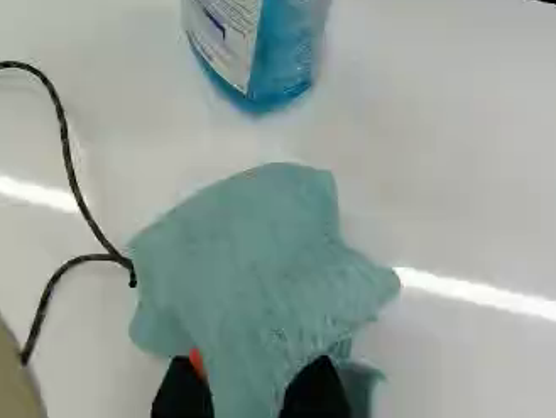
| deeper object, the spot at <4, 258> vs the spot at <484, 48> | spot at <484, 48> |
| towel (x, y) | <256, 269> |
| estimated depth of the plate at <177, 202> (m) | No plate visible. |
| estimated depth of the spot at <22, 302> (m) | 0.21 |
